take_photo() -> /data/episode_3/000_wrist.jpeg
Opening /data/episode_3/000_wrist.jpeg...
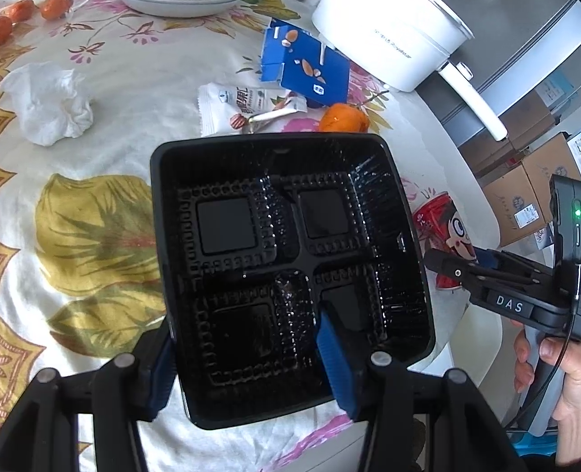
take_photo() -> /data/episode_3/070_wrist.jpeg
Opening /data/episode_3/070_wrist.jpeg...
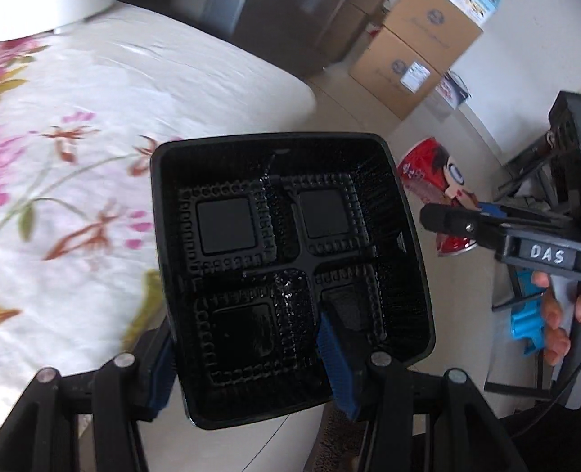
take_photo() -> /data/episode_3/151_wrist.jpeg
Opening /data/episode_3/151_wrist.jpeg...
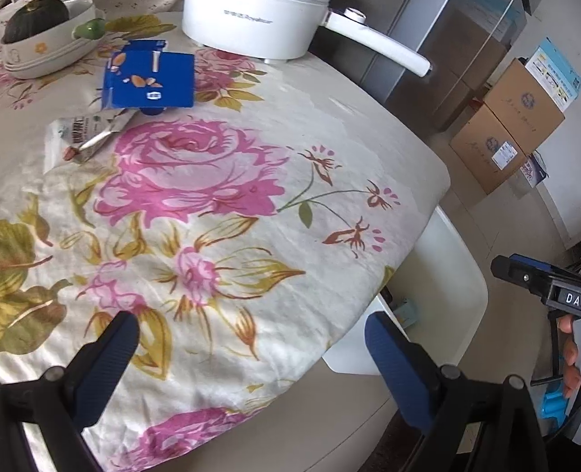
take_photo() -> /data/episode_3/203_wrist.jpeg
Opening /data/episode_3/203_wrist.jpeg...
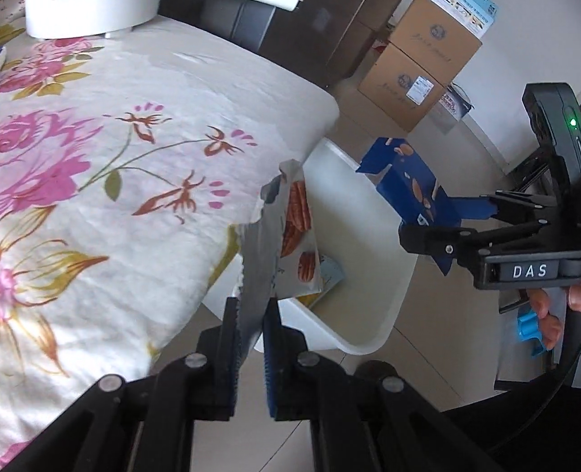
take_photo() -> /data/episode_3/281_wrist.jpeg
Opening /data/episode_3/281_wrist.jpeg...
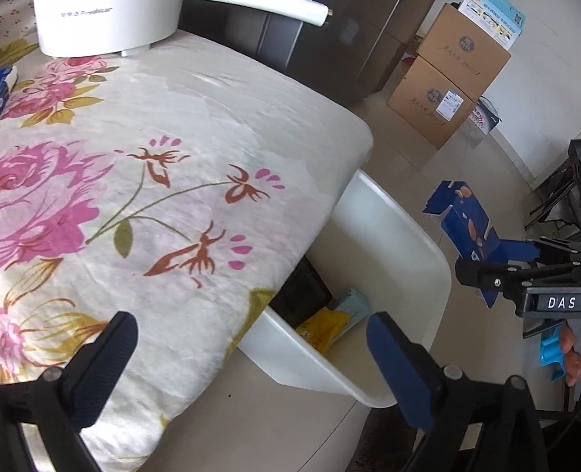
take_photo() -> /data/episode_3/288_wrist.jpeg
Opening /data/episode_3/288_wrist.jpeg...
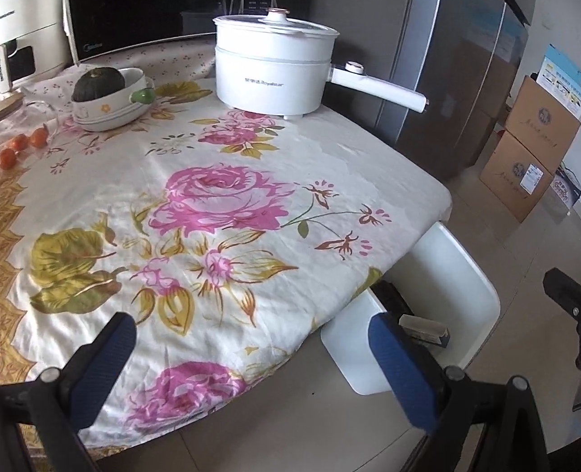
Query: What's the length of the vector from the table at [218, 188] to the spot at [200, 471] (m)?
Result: About 0.483m
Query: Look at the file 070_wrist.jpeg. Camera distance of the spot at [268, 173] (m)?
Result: About 0.132m
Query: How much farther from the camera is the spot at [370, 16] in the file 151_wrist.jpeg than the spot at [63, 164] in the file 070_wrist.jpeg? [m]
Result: 0.284m
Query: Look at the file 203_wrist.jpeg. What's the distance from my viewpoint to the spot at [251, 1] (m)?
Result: About 0.358m
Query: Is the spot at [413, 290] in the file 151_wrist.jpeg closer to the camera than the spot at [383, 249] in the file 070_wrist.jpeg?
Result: No
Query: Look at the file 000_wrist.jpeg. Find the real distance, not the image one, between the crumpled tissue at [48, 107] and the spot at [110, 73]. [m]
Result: About 0.086m
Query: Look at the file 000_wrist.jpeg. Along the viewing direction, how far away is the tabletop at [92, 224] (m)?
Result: About 0.133m
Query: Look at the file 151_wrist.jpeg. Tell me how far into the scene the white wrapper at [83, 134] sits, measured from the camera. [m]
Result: About 0.187m
